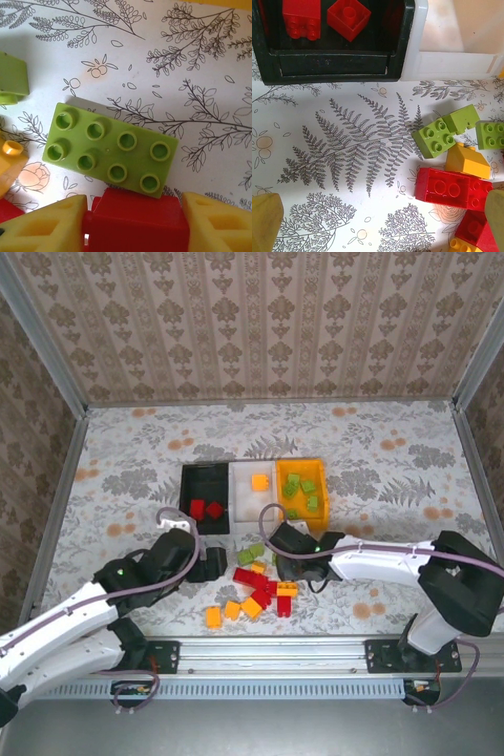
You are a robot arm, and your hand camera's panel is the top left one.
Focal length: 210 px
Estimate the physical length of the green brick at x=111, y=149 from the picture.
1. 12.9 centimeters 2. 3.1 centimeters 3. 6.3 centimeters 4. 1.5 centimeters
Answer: 3.
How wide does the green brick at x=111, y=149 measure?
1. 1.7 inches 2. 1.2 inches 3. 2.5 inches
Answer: 2.
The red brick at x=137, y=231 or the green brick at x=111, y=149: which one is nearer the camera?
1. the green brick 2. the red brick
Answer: 2.
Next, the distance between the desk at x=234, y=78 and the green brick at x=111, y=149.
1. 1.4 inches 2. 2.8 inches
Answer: 2.
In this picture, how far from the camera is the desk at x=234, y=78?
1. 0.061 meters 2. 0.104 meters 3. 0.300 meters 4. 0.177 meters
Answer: 2.
